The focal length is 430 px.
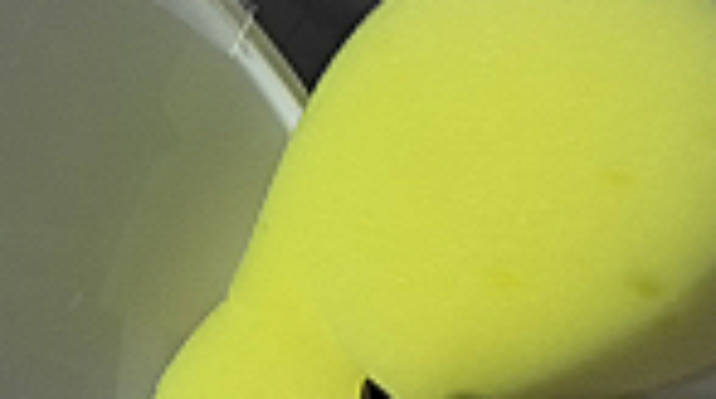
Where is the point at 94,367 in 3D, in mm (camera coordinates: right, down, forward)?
(-138, 88, 212)

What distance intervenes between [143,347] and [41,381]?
48 mm

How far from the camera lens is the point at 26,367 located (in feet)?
0.636

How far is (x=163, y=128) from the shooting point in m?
0.193

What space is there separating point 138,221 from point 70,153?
43 mm

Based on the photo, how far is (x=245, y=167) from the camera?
22.3 centimetres

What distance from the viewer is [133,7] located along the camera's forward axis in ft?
0.561

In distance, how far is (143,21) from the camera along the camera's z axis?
0.174 m

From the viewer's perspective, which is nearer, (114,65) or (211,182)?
(114,65)

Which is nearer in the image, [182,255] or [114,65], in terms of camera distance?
[114,65]

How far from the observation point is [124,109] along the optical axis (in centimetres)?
18.2

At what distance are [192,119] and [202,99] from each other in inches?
0.41

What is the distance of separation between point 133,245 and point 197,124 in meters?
0.068

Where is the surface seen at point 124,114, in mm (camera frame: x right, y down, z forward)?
(-104, -38, 182)

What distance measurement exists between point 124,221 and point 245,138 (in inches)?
2.82

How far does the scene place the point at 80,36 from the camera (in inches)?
6.51

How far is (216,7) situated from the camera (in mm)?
179

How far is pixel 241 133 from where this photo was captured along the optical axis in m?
0.215

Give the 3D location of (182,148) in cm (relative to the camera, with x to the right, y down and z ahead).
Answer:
(-8.5, -2.5, 20.1)

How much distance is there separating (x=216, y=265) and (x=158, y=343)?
0.054 metres
